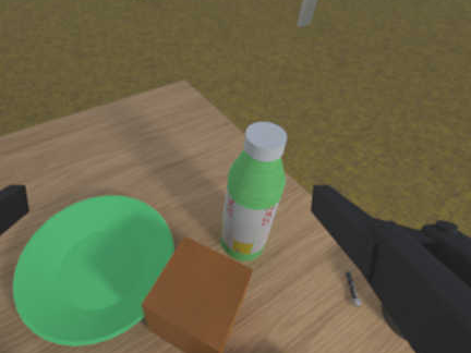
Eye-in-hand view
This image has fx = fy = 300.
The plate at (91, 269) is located 22.9 cm from the end effector's fingertips.
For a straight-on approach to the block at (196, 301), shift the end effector 1.0 cm to the right and 11.6 cm down.
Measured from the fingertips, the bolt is 25.7 cm away.
